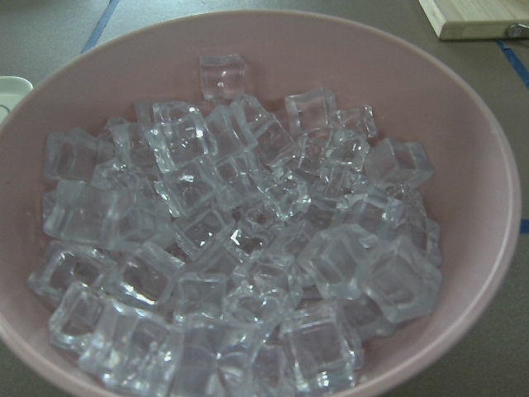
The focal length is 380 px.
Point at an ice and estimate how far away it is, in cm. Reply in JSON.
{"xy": [221, 70], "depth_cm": 22.1}
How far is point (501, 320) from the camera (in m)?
0.202
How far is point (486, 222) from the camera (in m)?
0.149
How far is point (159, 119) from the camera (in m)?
0.201
